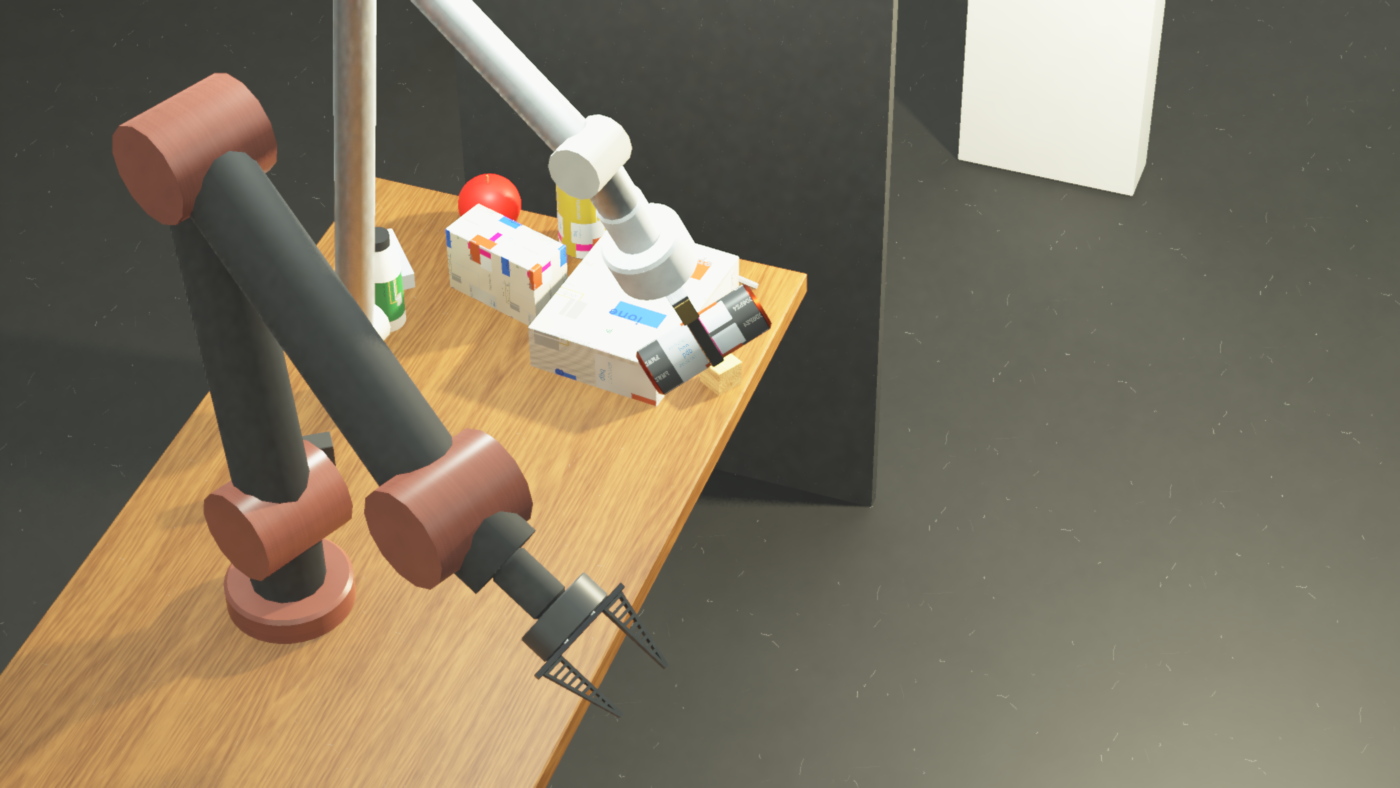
How far from the camera would you say the cube at 723,375 is? Roughly is fine. Use a full sentence. From the look of it, the cube at 723,375 is 3.2 m from the camera.
Quick one: is the box at 504,263 under 0.06 m wide? Write 1 for yes and 0 for no. 0
